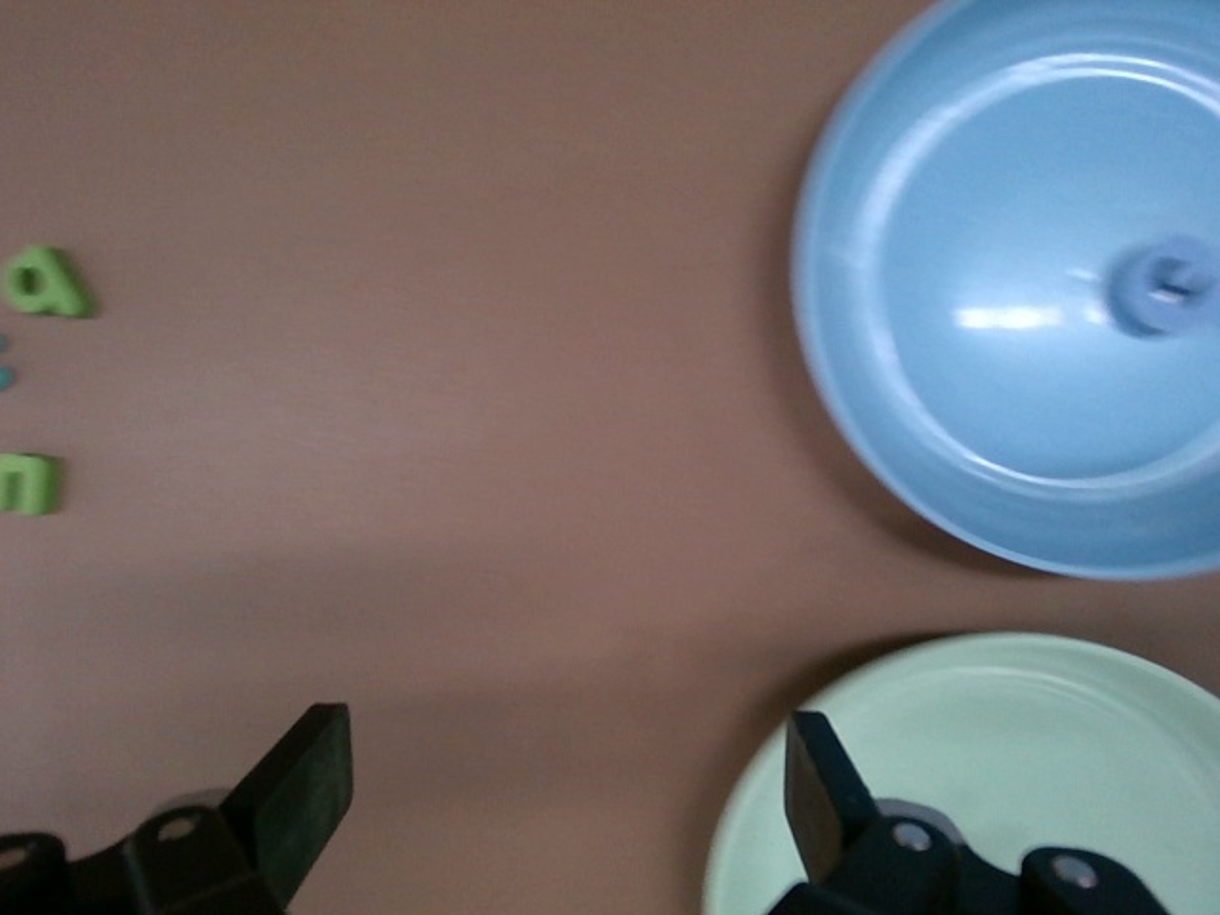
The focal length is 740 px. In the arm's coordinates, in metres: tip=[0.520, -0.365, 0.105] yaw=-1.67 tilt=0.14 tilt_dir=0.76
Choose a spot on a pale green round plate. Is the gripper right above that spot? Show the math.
Pale green round plate: pixel (1039, 738)
Where the gripper would land: (621, 634)
Offset right in the picture ≈ 0.145 m
Offset up in the picture ≈ -0.035 m
Picture right, in the arm's axes = (cos(yaw), sin(yaw)) = (cos(-1.67), sin(-1.67)) = (-0.099, -0.995)
Picture up, in the arm's axes = (-sin(yaw), cos(yaw)) = (0.995, -0.099)
Move = offset right · picture right + offset up · picture up = 0.145 · (-0.099, -0.995) + (-0.035) · (0.995, -0.099) = (-0.049, -0.141) m
Goal = tip + move = (0.520, -0.365) + (-0.049, -0.141) = (0.471, -0.506) m
Distance to move = √((-0.049)² + (-0.141)²) = 0.149 m
Lined up (within 0.02 m)? 0.149 ≥ 0.02, so no
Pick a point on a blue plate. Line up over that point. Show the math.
Blue plate: pixel (1005, 258)
Where the gripper would land: (621, 634)
Offset right in the picture ≈ 0.138 m
Offset up in the picture ≈ 0.130 m
Picture right, in the arm's axes = (cos(yaw), sin(yaw)) = (cos(-1.67), sin(-1.67)) = (-0.099, -0.995)
Picture up, in the arm's axes = (-sin(yaw), cos(yaw)) = (0.995, -0.099)
Move = offset right · picture right + offset up · picture up = 0.138 · (-0.099, -0.995) + 0.130 · (0.995, -0.099) = (0.116, -0.150) m
Goal = tip + move = (0.520, -0.365) + (0.116, -0.150) = (0.636, -0.515) m
Distance to move = √(0.116² + (-0.150)²) = 0.190 m
Lined up to begin with (within 0.02 m)? 0.190 ≥ 0.02, so no
